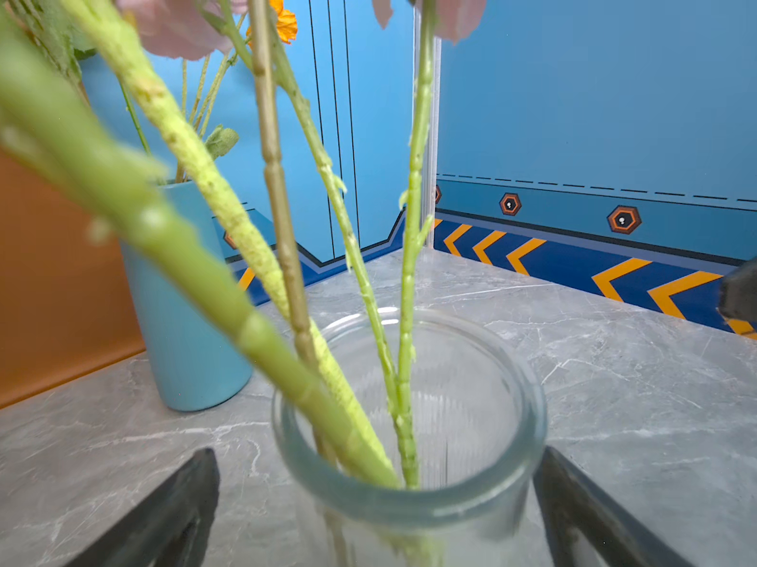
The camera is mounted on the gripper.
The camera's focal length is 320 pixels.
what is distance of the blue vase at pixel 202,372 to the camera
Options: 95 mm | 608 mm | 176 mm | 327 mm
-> 327 mm
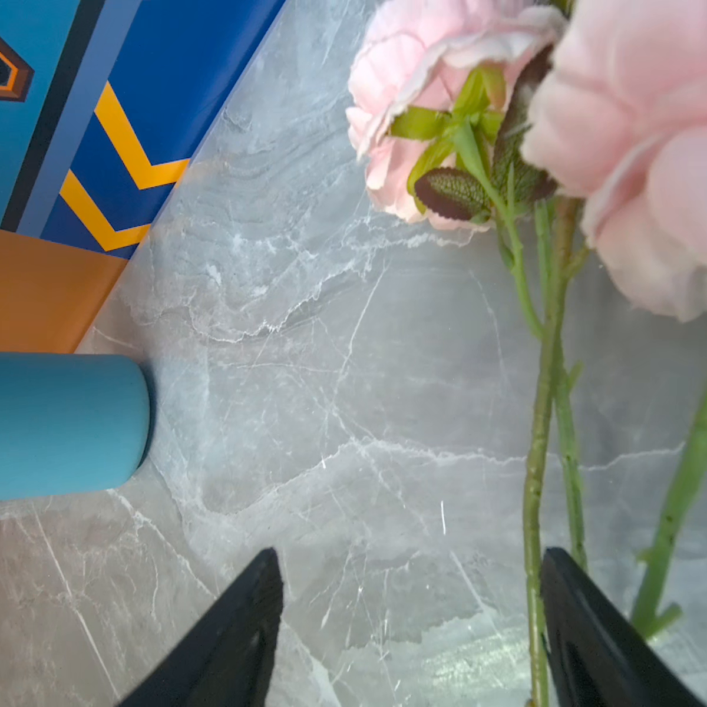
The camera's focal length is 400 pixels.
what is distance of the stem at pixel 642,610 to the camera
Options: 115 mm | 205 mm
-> 115 mm
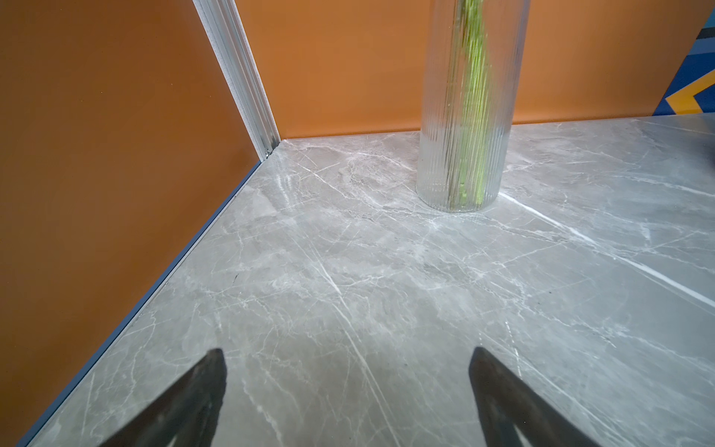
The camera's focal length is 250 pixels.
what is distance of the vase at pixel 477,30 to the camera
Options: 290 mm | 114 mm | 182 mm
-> 182 mm
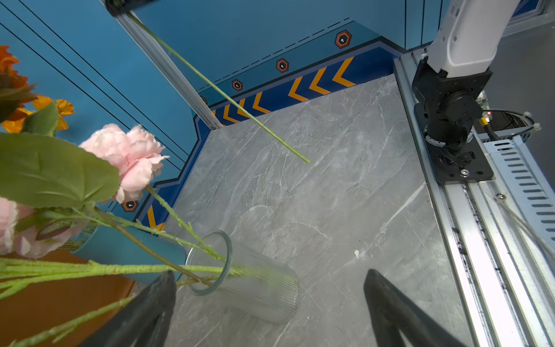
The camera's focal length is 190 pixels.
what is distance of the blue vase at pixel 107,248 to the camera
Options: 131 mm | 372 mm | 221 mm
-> 372 mm
